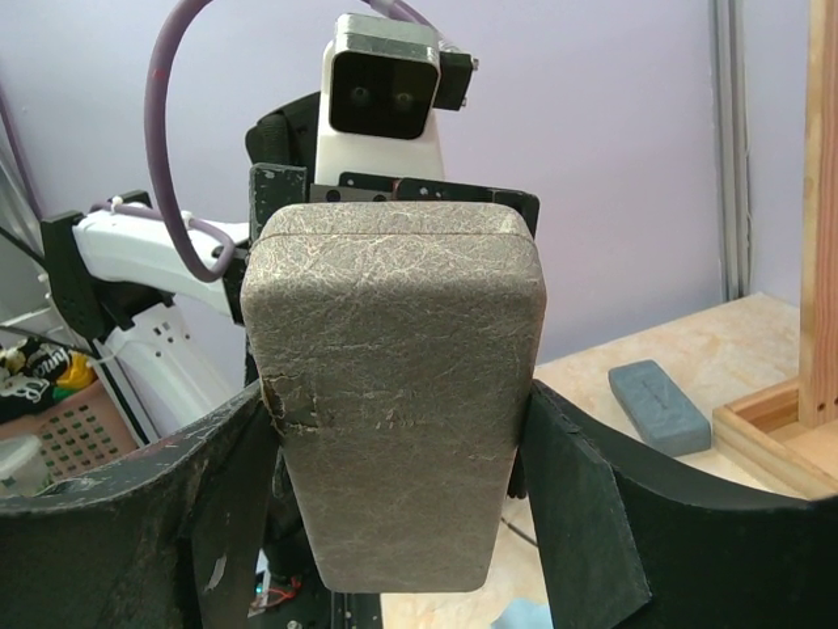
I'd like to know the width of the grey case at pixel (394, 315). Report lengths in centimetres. 6.2 cm.
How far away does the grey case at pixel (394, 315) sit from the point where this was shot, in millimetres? 106 mm.
